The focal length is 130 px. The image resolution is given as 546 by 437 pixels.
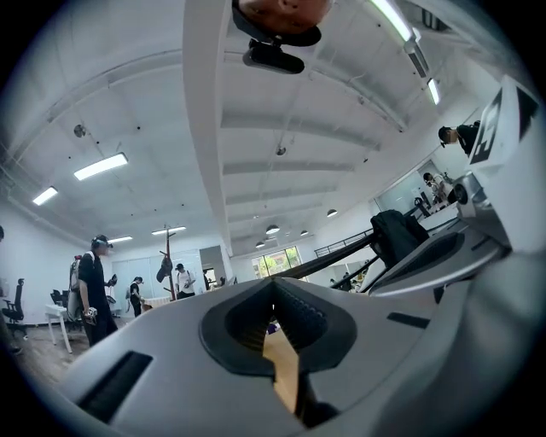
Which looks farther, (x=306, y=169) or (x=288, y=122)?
(x=306, y=169)

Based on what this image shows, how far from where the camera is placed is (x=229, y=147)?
265.7 cm

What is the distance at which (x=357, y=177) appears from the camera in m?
5.329

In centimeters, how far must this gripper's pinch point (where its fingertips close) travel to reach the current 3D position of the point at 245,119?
279.3

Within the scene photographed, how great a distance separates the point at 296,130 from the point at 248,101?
115.4 cm

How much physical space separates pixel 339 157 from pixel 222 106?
3977mm

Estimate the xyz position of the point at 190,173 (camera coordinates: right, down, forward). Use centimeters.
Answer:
(-209.5, -109.4, 288.7)

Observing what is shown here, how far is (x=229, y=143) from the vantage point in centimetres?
257.6

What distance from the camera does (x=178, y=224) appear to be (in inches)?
187.47

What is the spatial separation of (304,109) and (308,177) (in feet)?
8.527

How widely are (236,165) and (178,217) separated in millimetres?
3186

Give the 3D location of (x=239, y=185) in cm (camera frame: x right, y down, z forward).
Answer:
(-106.8, -98.7, 399.4)

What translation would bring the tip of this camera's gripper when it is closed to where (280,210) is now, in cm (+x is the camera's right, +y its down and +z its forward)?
(35.2, -34.2, 600.1)

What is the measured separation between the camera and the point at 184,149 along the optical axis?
2.248 meters

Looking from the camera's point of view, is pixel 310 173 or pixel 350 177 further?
pixel 350 177

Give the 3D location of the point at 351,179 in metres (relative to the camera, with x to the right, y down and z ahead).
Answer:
(3.712, -1.745, 5.443)

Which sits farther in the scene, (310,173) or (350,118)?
(310,173)

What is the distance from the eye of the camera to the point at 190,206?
407.5 cm

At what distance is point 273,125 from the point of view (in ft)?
7.506

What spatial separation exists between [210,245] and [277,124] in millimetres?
4852

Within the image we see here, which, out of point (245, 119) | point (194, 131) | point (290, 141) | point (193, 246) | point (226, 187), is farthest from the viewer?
point (193, 246)

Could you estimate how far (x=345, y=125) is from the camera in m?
2.703

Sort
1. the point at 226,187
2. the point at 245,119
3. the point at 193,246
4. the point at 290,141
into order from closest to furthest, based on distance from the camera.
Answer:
the point at 245,119, the point at 290,141, the point at 226,187, the point at 193,246

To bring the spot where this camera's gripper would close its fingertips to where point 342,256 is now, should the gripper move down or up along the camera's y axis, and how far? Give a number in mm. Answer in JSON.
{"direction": "down", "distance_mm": 256}

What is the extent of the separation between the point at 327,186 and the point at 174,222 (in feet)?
22.447

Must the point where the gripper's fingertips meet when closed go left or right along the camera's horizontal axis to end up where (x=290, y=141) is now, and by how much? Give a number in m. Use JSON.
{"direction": "right", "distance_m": 0.440}

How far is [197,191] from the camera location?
3589 millimetres
